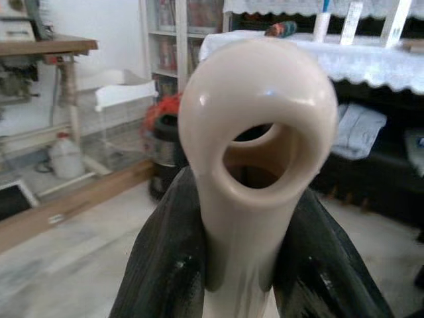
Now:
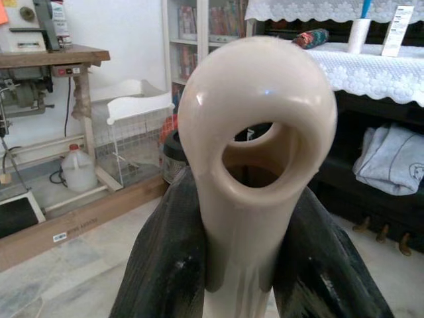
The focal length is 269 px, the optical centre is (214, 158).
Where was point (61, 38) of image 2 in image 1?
[48, 27]
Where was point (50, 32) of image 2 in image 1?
[37, 21]
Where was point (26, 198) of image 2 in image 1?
[16, 185]
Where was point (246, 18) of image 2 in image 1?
[224, 11]
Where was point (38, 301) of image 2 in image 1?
[42, 274]
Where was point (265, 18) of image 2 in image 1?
[241, 11]
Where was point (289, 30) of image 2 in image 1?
[262, 21]
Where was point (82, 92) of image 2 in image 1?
[68, 81]
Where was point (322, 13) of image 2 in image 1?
[291, 7]
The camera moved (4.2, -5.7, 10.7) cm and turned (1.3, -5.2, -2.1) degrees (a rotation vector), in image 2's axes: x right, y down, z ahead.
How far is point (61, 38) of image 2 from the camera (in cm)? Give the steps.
Match in image 1: (48, 27)
Lens distortion: small
Corrected for the turn = (48, 27) rotated by (-1.3, 5.2, 2.1) degrees = (86, 35)
Parallax in x = 86 - 61 = 25 px
Pixels from centre = 86 - 214 = -128 px
Depth = (focal length · move right - pixels from centre · move ahead) / parallax = (269 · 4.2 - (-128) · 10.7) / 25 = (1129.8 - (-1369.6)) / 25 = 2499.4 / 25 = 100.0 cm
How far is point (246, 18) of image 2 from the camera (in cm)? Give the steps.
Match in image 1: (224, 11)
Lens distortion: small
Corrected for the turn = (224, 11) rotated by (-1.3, 5.2, 2.1) degrees = (254, 19)
Parallax in x = 254 - 246 = 8 px, too small to triangulate
Depth by eye ≈ 112.7 cm
